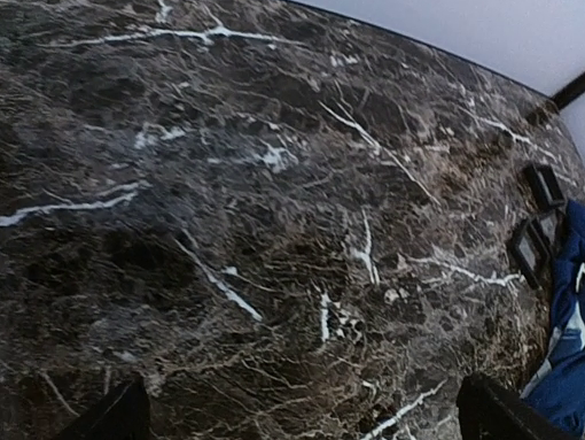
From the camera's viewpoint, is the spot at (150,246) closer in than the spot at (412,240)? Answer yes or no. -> yes
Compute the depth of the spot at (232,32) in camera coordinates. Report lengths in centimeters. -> about 38.9 centimetres
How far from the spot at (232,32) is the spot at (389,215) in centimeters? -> about 25.3 centimetres
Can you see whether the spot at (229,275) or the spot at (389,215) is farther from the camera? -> the spot at (389,215)
